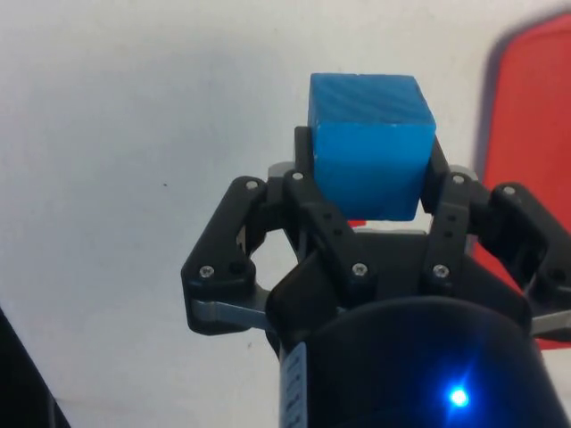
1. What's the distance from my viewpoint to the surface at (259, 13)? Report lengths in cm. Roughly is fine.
38cm.
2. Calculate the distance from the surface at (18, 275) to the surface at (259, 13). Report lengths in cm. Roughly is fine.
32cm.
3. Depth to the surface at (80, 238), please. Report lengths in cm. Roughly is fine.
48cm.
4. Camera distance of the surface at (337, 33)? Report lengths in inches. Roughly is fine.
15in.
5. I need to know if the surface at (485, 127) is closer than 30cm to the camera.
No.
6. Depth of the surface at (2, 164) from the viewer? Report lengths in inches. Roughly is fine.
17in.
